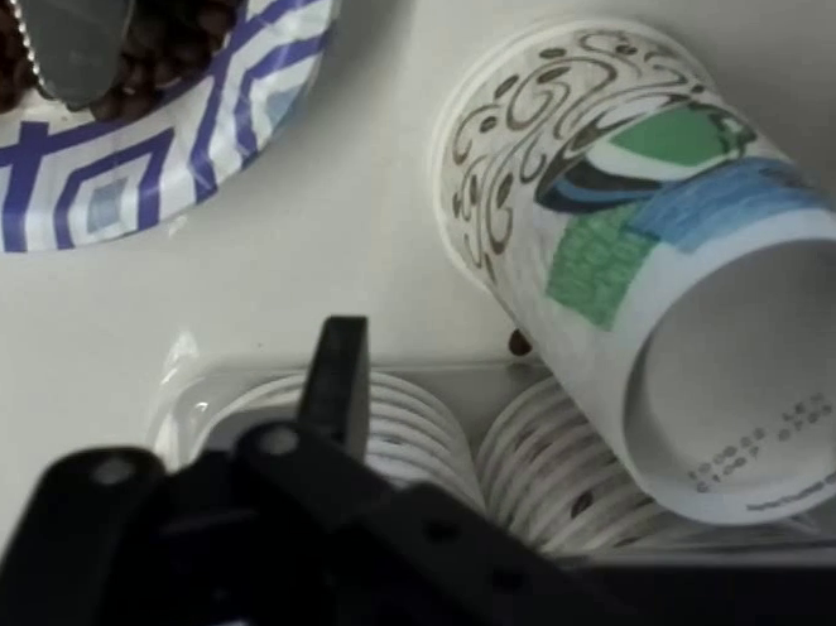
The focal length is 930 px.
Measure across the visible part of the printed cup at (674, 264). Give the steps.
Actual size ≈ 6.2 cm
Endpoints: (560, 379), (783, 156)
Apparent size = √((783 − 560)² + (379 − 156)²) = 315 px
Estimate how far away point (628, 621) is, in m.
0.077
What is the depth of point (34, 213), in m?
0.216
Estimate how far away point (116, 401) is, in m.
0.278
